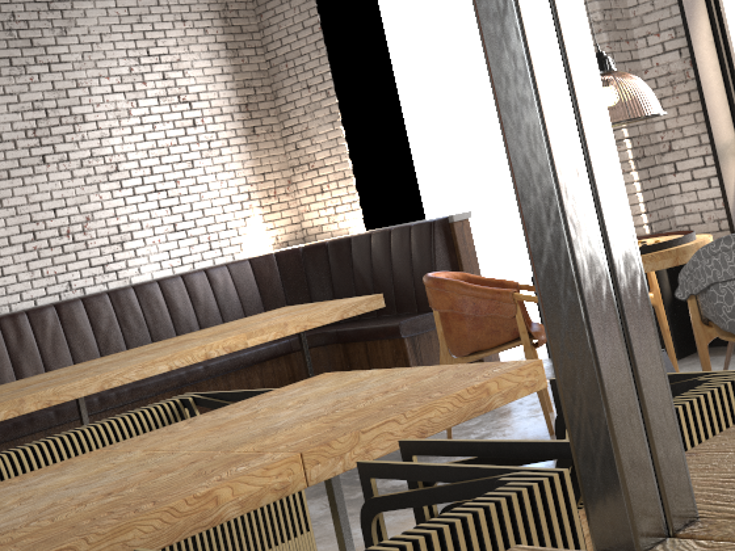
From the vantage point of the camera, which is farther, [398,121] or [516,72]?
[398,121]

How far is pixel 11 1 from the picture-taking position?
27.7 feet

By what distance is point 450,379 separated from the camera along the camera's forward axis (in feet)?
11.8

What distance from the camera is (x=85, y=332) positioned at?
316 inches

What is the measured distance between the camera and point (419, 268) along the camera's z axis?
338 inches

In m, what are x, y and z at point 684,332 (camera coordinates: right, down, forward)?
(1.97, 0.35, 7.47)

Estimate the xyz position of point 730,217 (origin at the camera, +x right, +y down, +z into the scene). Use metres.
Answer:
(2.22, -0.36, 7.30)

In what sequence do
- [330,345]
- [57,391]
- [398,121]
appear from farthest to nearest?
[398,121] → [330,345] → [57,391]

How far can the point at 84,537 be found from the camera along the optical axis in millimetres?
2497

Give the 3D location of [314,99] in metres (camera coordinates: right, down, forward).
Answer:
(-0.45, -1.49, 9.77)

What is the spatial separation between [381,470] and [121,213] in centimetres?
650

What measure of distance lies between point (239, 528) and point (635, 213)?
13.3ft

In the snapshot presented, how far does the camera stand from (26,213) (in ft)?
27.4

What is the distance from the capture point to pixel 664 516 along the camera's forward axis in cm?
86

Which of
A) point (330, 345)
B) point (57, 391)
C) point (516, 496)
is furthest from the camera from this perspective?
point (330, 345)

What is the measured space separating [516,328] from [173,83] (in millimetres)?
4473

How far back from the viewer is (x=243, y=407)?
390 cm

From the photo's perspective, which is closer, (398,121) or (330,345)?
(330,345)

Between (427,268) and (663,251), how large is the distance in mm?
2837

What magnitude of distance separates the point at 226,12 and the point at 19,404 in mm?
5008

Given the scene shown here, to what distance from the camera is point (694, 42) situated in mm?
7252

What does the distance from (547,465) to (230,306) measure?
3962mm

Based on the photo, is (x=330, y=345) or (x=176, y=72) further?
(x=176, y=72)
